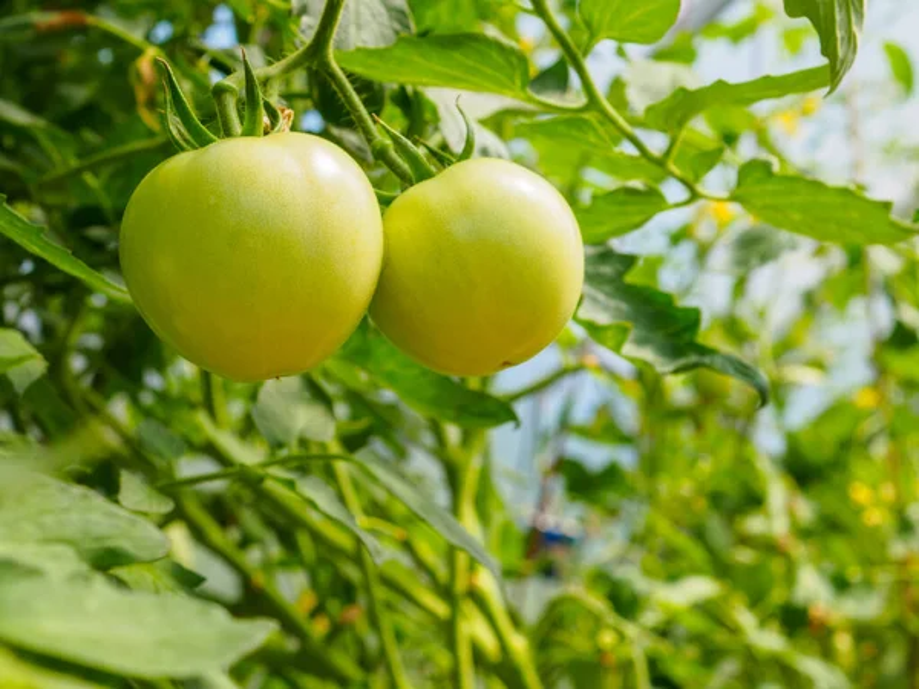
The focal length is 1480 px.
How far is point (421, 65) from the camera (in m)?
0.449
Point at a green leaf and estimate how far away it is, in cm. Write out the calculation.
Pixel: (446, 63)
Opposite edges: (336, 55), (529, 68)
Size in the image = √((529 − 336)² + (68 − 55)²) = 193 px
Actual size ≈ 5.9 cm
Distance from the camera = focal length × actual size / size in the image = 1480 × 5.9 / 193 = 45.2 cm
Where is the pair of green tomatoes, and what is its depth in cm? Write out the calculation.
Pixel: (336, 257)
Opposite edges: (120, 248), (579, 271)
Size in the image = √((579 − 120)² + (271 − 248)²) = 460 px
Actual size ≈ 12.0 cm
Distance from the camera = focal length × actual size / size in the image = 1480 × 12.0 / 460 = 38.6 cm
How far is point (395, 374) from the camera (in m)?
0.517
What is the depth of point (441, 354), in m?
0.415
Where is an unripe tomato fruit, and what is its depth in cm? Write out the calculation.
Pixel: (255, 253)
Opposite edges: (129, 284), (380, 219)
Size in the image = √((380 − 129)² + (284 − 219)²) = 259 px
Actual size ≈ 6.6 cm
Distance from the camera = focal length × actual size / size in the image = 1480 × 6.6 / 259 = 37.7 cm
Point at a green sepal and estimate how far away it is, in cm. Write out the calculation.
Pixel: (183, 114)
Opposite edges: (156, 58), (198, 147)
Size in the image = √((198 − 156)² + (147 − 58)²) = 98 px
Actual size ≈ 2.6 cm
Distance from the camera = focal length × actual size / size in the image = 1480 × 2.6 / 98 = 39.3 cm
